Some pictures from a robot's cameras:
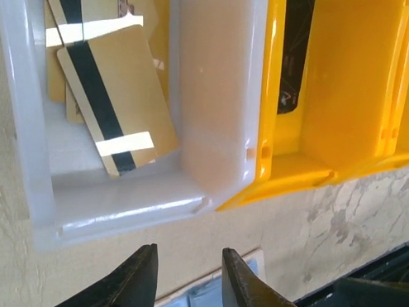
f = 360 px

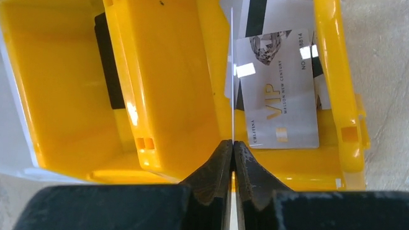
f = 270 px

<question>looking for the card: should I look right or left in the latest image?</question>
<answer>right</answer>
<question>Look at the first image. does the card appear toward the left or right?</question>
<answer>left</answer>
